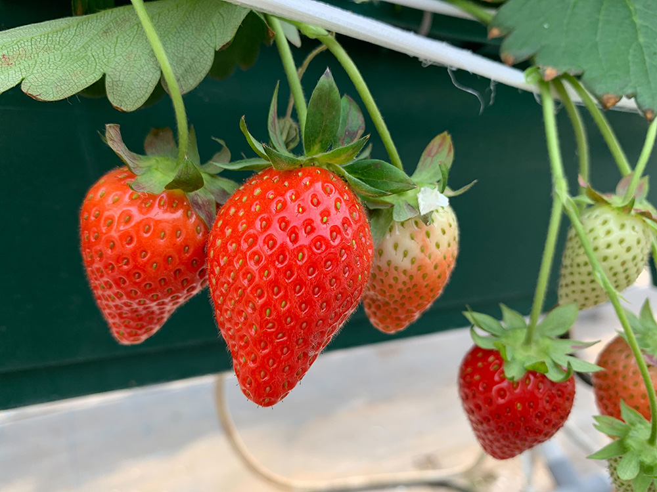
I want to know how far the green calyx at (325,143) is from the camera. 6.4 inches
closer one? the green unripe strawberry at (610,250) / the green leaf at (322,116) the green leaf
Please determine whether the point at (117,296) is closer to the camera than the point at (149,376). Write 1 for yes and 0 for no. 1
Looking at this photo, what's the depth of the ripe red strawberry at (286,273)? 6.2 inches
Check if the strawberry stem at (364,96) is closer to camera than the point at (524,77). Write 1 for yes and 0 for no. 1
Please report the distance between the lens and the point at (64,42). 6.8 inches
